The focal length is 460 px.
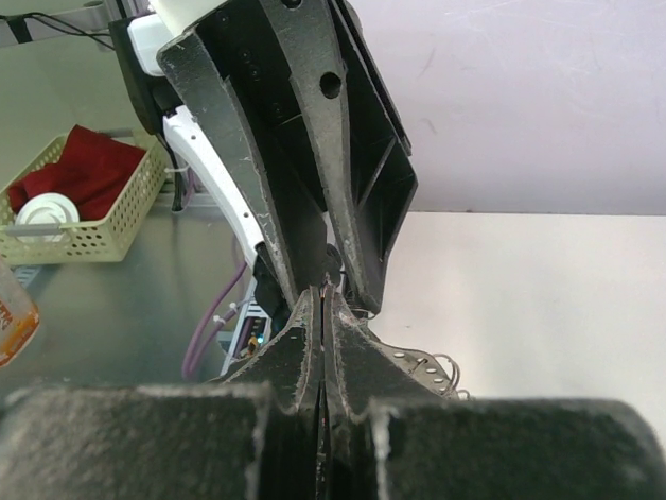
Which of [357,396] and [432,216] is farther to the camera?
[432,216]

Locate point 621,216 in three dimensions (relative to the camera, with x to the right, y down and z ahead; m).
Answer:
(0.486, -0.057, 0.769)

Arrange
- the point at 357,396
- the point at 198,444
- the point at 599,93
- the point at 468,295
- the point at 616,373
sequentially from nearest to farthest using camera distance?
the point at 198,444 → the point at 357,396 → the point at 616,373 → the point at 468,295 → the point at 599,93

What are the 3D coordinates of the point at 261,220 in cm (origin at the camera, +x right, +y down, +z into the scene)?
(-2.6, -1.1, 16.6)

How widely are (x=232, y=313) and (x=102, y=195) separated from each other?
1.124 ft

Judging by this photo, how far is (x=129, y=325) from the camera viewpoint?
0.591m

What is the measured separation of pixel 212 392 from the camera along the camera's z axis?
0.114 ft

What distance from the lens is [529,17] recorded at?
23.14 inches

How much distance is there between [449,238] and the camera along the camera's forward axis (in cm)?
68.5

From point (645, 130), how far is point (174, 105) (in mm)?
655

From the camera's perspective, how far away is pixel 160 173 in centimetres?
81.2

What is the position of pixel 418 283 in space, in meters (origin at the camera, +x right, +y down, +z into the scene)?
(0.115, 0.046, 0.620)

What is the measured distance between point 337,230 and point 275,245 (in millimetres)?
23

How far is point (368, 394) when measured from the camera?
7.1cm

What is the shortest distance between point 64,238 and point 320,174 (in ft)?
2.013

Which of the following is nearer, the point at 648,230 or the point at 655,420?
the point at 655,420

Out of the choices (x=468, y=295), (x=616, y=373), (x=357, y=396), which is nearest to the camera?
(x=357, y=396)

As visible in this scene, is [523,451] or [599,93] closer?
[523,451]

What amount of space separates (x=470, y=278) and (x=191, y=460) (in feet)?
2.043

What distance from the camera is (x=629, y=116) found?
65.9 centimetres

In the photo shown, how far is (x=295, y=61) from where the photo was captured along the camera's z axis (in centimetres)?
16.1

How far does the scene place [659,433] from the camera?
17.72 inches

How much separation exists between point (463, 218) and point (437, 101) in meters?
0.182
